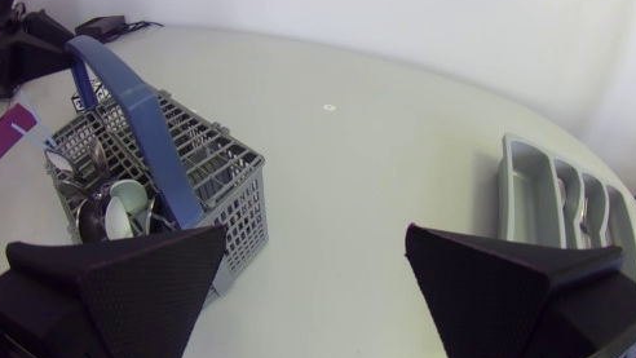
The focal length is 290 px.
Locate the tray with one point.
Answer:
(564, 203)

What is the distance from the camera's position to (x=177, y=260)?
7.6cm

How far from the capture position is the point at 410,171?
0.390 metres

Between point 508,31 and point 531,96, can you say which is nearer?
point 508,31

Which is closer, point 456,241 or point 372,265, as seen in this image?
point 456,241

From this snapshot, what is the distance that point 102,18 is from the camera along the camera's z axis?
0.778 m

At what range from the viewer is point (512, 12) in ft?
1.504

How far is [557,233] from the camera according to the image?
262 millimetres

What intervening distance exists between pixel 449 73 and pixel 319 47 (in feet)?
1.062

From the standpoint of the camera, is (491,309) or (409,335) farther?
(409,335)

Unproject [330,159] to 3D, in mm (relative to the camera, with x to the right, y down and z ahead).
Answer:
(17, -26, 397)

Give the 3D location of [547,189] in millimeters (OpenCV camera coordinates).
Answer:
(321, 21, 321)

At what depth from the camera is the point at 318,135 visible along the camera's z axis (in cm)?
43.1

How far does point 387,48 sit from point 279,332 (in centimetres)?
63.7

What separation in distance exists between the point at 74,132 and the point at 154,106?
20.6 centimetres

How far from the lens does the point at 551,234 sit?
10.80 inches

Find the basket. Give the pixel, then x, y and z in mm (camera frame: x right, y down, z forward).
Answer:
(221, 191), at (-66, 10, 196)

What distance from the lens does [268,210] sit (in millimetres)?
332

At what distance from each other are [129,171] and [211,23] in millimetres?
737
